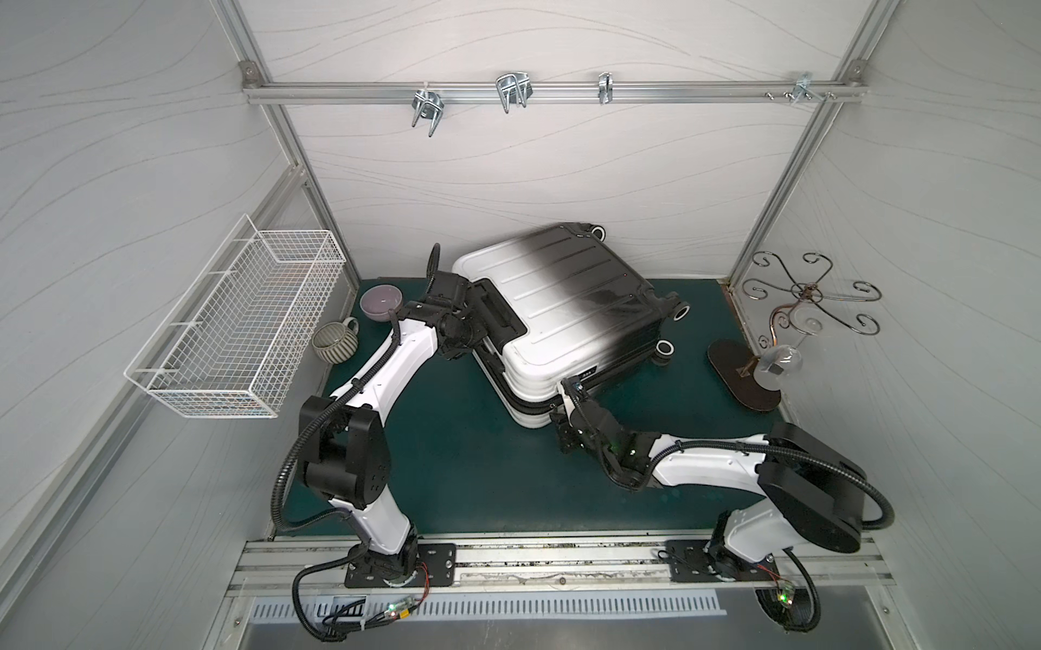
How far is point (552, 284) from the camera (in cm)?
91.4
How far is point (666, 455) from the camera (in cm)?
58.7
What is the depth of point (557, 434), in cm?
77.0
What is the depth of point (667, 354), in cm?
101.4
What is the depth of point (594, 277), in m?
0.933
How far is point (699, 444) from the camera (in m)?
0.568
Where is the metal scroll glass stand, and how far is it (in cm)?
(729, 361), 106.7 cm
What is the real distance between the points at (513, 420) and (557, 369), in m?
0.220
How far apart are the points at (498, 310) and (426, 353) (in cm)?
29.4
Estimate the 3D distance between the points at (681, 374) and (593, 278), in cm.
35.2
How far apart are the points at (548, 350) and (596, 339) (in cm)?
10.1
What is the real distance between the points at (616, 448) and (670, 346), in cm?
45.9
